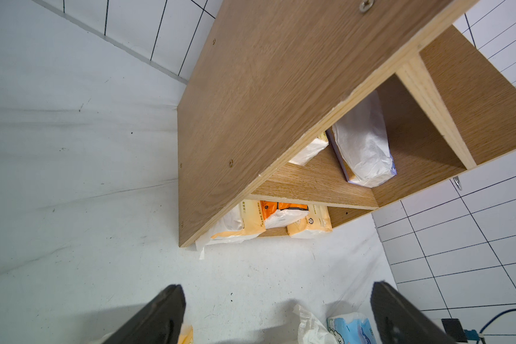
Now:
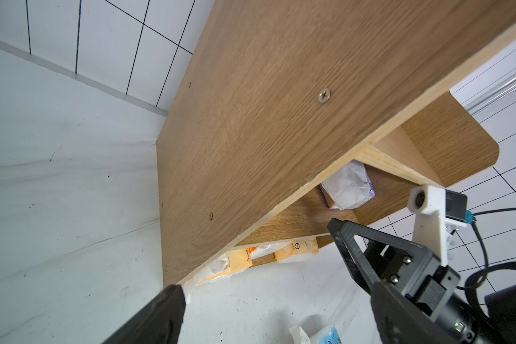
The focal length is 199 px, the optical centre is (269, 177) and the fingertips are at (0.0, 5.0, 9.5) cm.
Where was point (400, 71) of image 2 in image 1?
out of view
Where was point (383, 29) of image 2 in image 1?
out of view
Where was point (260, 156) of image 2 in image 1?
[288, 89]
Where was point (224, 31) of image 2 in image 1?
out of view
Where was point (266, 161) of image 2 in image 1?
[294, 93]
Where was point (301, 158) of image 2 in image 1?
[336, 80]
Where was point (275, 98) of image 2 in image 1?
[307, 25]
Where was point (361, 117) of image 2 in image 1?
[410, 14]
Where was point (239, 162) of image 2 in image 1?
[263, 102]
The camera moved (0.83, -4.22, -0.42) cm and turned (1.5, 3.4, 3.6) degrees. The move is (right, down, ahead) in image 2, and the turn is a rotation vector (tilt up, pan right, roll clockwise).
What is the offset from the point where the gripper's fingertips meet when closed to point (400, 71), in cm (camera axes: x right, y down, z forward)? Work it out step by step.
Match in image 1: out of view, so can't triangulate
Depth ≈ 9.0 cm
Right of the camera ≈ 5.9 cm
Down from the camera ≈ -4.5 cm
Offset = (right, down, depth) − fingertips = (5.9, -4.5, 9.0) − (0.0, 5.0, 9.5) = (5.9, -9.5, -0.5) cm
Between the fingers? no
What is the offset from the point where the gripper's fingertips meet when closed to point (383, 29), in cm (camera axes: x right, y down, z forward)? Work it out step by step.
Match in image 1: out of view, so can't triangulate
Depth ≈ 9.8 cm
Right of the camera ≈ 5.6 cm
Down from the camera ≈ -6.9 cm
Offset = (right, down, depth) − fingertips = (5.6, -6.9, 9.8) − (0.0, 5.0, 9.5) = (5.6, -11.9, 0.3) cm
Between the fingers? no
